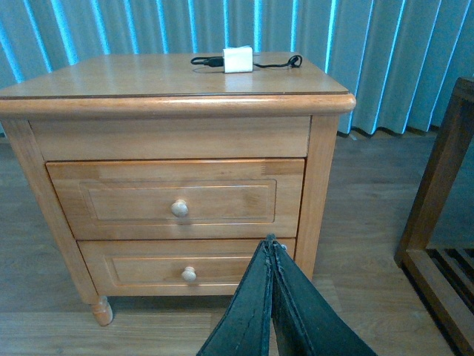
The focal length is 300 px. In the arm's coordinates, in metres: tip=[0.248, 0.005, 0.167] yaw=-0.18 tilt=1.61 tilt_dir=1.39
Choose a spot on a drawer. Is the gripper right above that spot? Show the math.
Drawer: pixel (175, 198)
Going straight down, the gripper lands: below the picture
Offset right in the picture ≈ -0.108 m
Offset up in the picture ≈ 0.309 m
Picture right, in the arm's axes = (cos(yaw), sin(yaw)) = (cos(-0.18), sin(-0.18)) = (0.984, -0.179)
Picture up, in the arm's axes = (-sin(yaw), cos(yaw)) = (0.179, 0.984)
Move = offset right × picture right + offset up × picture up = -0.108 × (0.984, -0.179) + 0.309 × (0.179, 0.984) = (-0.051, 0.323) m
Target = tip + move = (0.248, 0.005) + (-0.051, 0.323) = (0.197, 0.328) m
Length of the move = √((-0.051)² + 0.323²) = 0.327 m
Lined up (within 0.02 m)? 0.327 ≥ 0.02, so no
